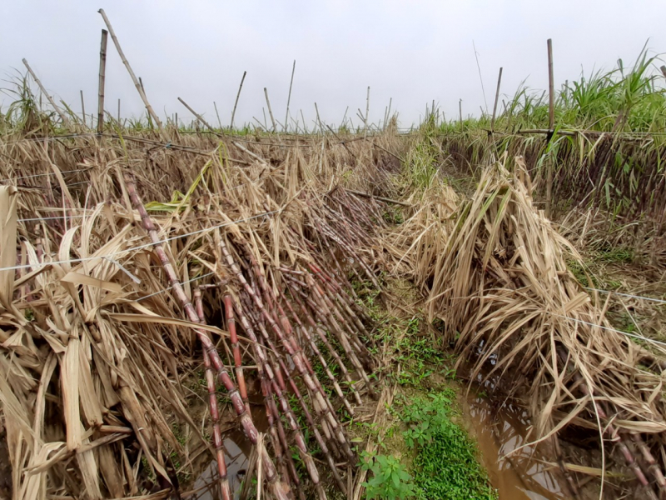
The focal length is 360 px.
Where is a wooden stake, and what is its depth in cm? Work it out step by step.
Pixel: (130, 70)
Edges: (99, 9), (161, 131)
Size in pixels = sqrt((161 - 99)^2 + (131 - 9)^2) = 137 px
Physical size ≈ 134.4 cm
Distance = focal length * physical size / size in pixels = 360 * 134.4 / 137 = 353.2 cm
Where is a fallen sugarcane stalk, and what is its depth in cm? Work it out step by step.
Pixel: (291, 353)
Edges: (220, 240), (353, 457)
Size in pixels = sqrt((353 - 220)^2 + (457 - 240)^2) = 255 px
Physical size ≈ 149.6 cm
Distance = focal length * physical size / size in pixels = 360 * 149.6 / 255 = 211.2 cm
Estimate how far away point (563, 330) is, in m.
2.188
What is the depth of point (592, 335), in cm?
218.3
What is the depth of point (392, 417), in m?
2.369
